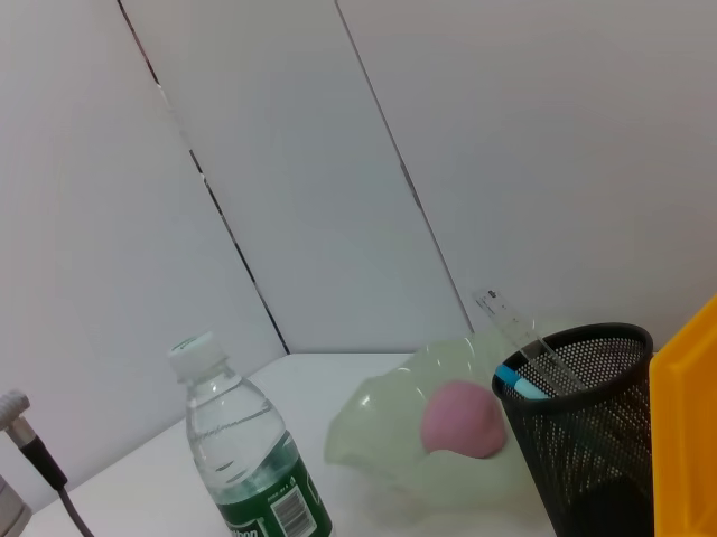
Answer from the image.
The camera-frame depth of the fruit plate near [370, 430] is 21.4 inches.
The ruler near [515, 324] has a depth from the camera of 14.9 inches.
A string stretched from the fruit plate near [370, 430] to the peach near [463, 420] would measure 3.5 inches.
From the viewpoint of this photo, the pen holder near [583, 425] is 12.7 inches away.
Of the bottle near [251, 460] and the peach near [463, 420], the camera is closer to the bottle.
